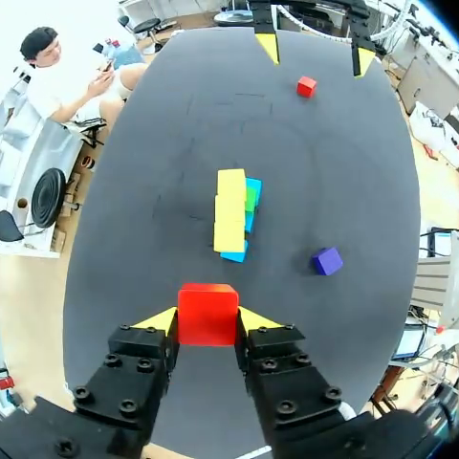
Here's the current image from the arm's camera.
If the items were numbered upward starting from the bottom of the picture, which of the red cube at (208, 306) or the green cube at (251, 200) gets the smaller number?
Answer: the red cube
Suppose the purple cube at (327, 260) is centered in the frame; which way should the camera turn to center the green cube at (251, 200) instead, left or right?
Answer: left
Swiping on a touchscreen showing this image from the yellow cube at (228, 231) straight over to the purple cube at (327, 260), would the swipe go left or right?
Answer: right
